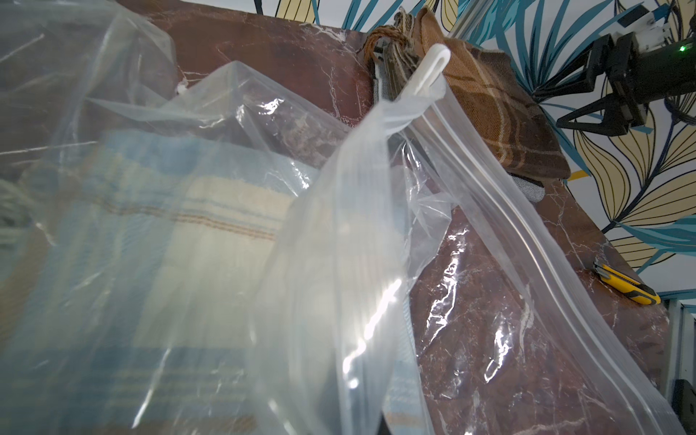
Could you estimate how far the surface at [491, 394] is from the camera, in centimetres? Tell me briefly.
The distance from the camera to the surface at [491, 394] is 23.2 centimetres.

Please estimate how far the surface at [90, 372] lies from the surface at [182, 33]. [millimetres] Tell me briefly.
The estimated distance from the surface at [182, 33] to the surface at [90, 372] is 326 millimetres.

